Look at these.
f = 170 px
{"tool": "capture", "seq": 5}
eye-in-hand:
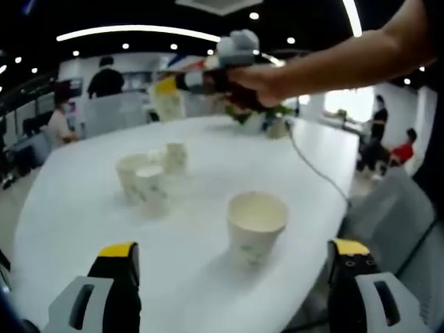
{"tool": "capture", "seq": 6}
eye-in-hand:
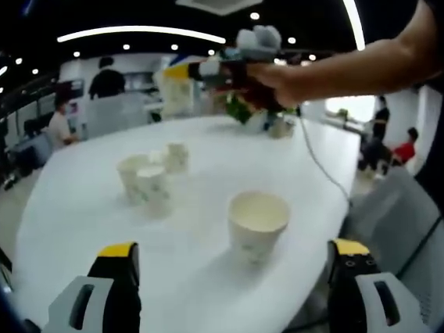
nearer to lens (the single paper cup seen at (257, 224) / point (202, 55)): the single paper cup seen at (257, 224)
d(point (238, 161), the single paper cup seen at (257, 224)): 37.1 cm
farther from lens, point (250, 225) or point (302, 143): point (302, 143)
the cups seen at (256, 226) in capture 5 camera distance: 16.2 cm
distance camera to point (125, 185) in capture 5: 28.5 cm
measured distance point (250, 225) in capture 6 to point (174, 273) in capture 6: 12.4 cm
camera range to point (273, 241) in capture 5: 16.3 cm
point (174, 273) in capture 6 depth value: 18.2 cm
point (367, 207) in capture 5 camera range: 23.8 cm
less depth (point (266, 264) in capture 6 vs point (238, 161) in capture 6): point (266, 264) in capture 6
